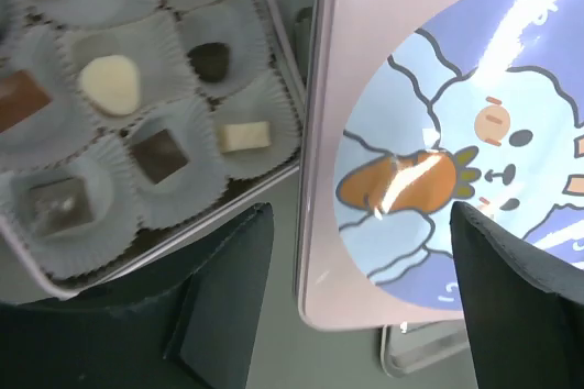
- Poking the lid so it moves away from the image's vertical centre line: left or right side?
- Left.
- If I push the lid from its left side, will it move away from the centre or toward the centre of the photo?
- Away from the centre.
